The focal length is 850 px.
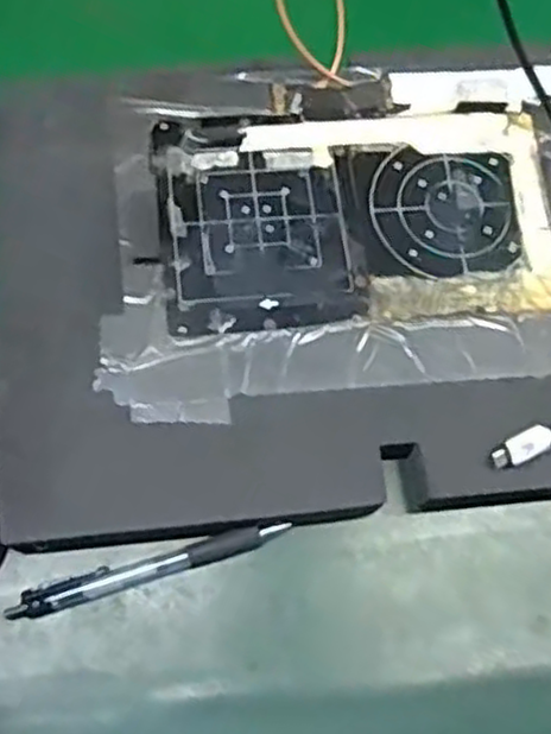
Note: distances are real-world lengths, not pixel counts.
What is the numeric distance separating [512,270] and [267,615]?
0.723ft

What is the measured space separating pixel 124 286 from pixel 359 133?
159mm

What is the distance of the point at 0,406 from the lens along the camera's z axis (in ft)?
1.33

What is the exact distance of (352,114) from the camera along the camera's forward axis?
484 mm

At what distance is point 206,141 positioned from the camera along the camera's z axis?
470 millimetres

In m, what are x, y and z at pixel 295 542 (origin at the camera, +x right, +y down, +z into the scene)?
(0.010, 0.088, 0.424)

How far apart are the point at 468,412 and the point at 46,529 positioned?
211mm

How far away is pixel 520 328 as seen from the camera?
0.45m

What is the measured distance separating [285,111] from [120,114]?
9.2cm

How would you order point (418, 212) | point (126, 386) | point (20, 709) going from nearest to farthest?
point (20, 709) < point (126, 386) < point (418, 212)

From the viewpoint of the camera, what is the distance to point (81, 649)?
0.39 metres

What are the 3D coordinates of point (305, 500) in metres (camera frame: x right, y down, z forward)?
(0.015, 0.066, 0.416)

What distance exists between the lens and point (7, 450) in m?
0.40

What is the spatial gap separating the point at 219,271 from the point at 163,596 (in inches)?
6.60

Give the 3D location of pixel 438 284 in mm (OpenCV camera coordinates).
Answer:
(85, -43, 451)

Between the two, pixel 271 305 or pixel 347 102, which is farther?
pixel 347 102

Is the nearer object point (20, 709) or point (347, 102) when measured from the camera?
point (20, 709)

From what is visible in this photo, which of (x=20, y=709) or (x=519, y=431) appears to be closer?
(x=20, y=709)

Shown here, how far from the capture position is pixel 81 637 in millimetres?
394

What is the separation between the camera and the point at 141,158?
462mm

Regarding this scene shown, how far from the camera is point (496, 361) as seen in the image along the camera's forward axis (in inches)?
17.19

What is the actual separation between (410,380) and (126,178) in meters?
0.18

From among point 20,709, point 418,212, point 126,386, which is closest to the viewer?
point 20,709
